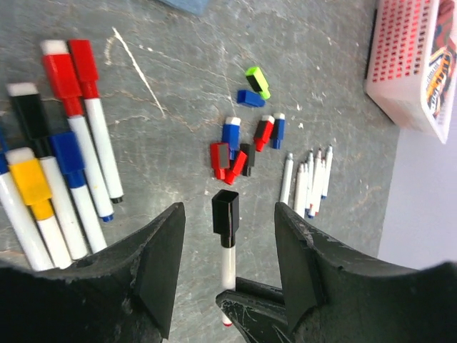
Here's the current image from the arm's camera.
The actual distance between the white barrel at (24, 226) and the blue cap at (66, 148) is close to 2 in.
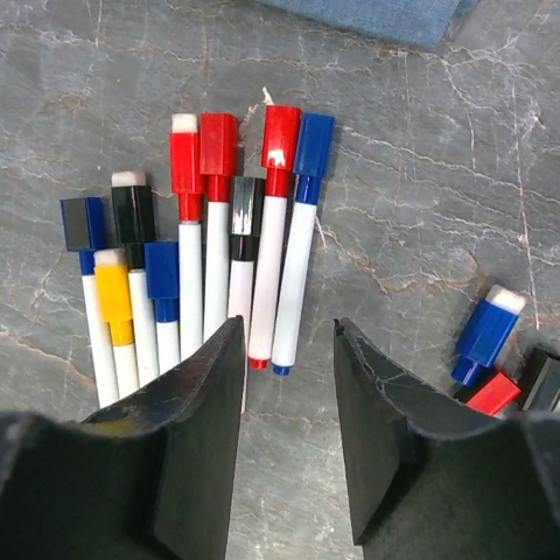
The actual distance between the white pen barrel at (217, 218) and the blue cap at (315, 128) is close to 2 in.
